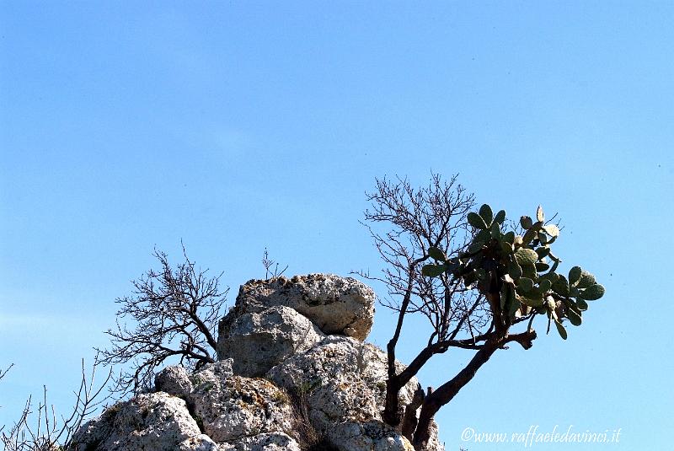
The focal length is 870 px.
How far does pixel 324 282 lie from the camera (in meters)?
16.4

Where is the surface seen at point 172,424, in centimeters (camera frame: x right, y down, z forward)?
(-248, 299, 1304)

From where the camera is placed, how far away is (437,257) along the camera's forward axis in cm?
1462

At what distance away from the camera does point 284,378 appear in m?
14.8

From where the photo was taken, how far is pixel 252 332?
50.5 ft

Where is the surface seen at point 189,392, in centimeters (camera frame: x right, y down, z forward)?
(-240, 270, 1405)

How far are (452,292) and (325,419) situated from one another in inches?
135

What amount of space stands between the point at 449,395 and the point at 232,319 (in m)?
4.30

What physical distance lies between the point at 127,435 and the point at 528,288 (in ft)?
21.5

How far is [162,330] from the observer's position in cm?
2072

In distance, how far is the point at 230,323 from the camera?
1602 cm

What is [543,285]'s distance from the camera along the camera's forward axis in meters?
13.7

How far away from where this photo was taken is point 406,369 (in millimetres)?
14336

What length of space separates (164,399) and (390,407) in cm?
364

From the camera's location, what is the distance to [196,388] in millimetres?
14047

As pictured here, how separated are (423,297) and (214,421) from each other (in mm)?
4730

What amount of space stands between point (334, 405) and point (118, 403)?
3.82 meters

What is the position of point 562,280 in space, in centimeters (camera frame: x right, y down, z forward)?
(374, 91, 1438)
